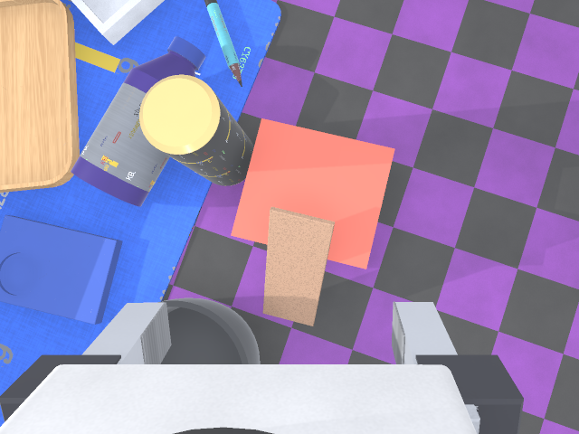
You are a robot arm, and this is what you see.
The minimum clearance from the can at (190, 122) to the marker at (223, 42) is 1.6 inches.
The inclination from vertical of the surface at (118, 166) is 64 degrees.
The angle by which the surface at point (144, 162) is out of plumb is 35 degrees.
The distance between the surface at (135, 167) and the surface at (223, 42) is 5.7 inches.
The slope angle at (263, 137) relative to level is 0 degrees.
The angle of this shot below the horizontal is 82 degrees.
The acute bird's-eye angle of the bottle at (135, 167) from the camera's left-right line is 61 degrees.
